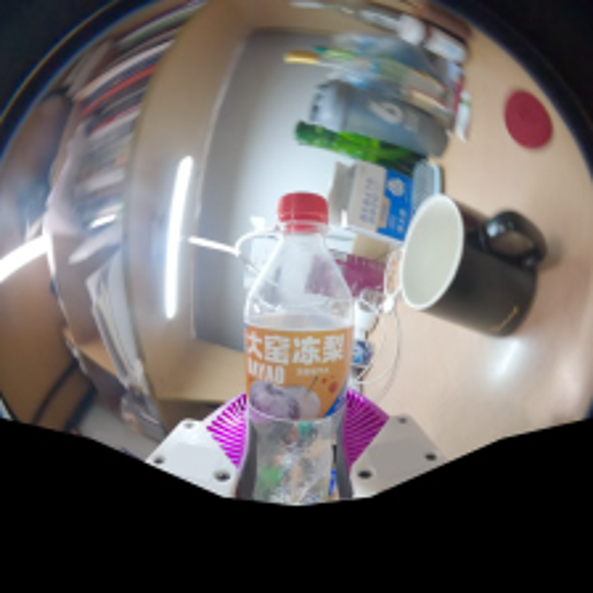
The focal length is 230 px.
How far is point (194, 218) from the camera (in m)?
0.50
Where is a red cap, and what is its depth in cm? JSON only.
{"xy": [300, 207], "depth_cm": 9.9}
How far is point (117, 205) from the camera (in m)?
0.31
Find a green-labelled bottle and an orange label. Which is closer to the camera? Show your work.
Green-labelled bottle: at (358, 146), depth ≈ 35.6 cm
Orange label: at (295, 374), depth ≈ 8.7 cm
Depths: 8.7 < 35.6
Closer: orange label
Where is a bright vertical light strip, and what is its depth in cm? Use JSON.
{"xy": [183, 170], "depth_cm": 32.3}
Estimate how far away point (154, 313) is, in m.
0.41
